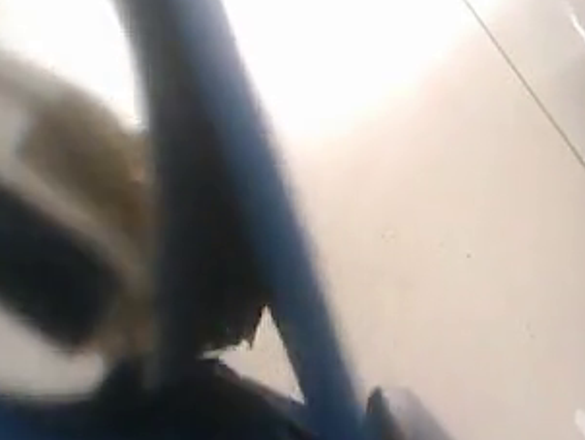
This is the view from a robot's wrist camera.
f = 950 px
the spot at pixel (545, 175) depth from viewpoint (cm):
65.8
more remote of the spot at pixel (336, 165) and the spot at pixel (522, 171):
spot at pixel (522, 171)
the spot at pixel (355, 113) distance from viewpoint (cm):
46.8
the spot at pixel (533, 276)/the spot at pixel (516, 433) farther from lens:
spot at pixel (533, 276)
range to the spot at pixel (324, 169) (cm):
41.3
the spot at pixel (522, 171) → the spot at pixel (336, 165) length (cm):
23.7
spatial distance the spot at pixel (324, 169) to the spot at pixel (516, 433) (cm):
14.7
